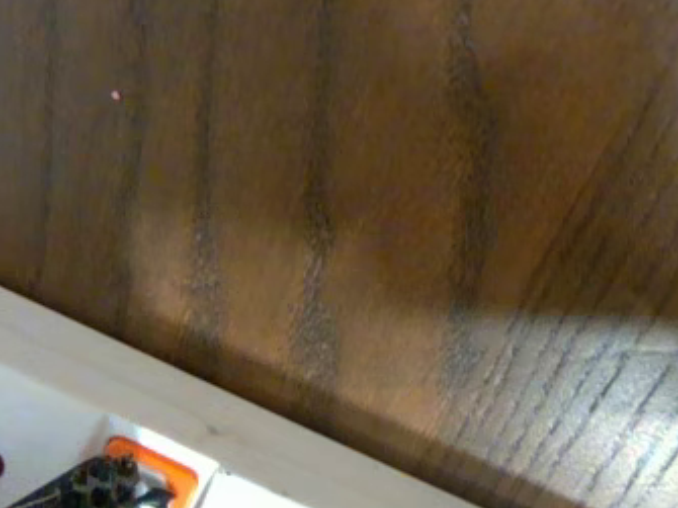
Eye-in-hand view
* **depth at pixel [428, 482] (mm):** 116
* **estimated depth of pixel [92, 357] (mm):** 114
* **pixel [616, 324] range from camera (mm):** 100
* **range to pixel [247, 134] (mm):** 105
